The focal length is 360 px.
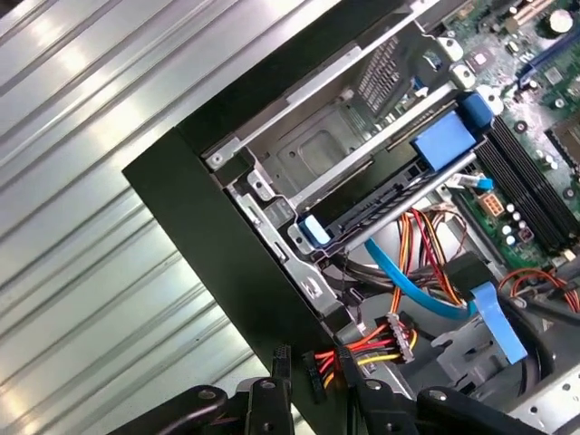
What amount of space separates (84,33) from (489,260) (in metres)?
0.449

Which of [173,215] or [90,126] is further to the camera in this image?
[90,126]

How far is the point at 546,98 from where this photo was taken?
1.055ft

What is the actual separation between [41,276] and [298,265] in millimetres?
311

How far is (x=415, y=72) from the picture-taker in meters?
0.219

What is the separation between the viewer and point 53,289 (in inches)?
13.97

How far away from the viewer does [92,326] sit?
13.93 inches

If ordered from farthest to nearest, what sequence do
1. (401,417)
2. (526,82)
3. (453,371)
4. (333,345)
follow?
(526,82) > (453,371) > (333,345) > (401,417)

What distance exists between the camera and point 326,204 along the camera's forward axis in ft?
0.633

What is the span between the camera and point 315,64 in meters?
0.172

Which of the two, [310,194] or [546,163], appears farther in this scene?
[546,163]

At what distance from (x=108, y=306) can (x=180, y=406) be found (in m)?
0.301

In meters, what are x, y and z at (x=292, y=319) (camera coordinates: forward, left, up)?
(0.175, -0.001, -0.047)

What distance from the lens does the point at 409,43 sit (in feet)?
0.666

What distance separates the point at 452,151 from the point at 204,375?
30.2cm

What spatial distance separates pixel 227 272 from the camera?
17.5 centimetres

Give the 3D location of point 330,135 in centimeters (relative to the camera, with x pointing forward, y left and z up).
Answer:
(34.2, -3.8, 8.3)

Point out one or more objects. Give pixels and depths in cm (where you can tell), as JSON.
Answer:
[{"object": "disk", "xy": [399, 181], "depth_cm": 19.2}, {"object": "power cable connector", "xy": [313, 370]}]
